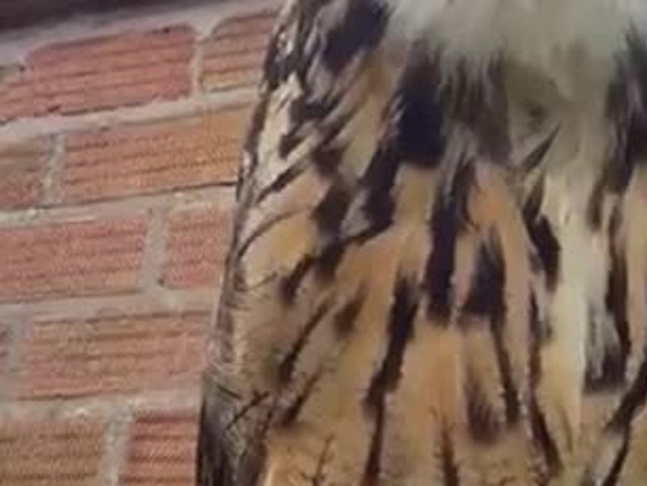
Need depth of the red brick @ 113,353 from the camera.
Options: 147 cm | 393 cm | 90 cm | 240 cm
240 cm
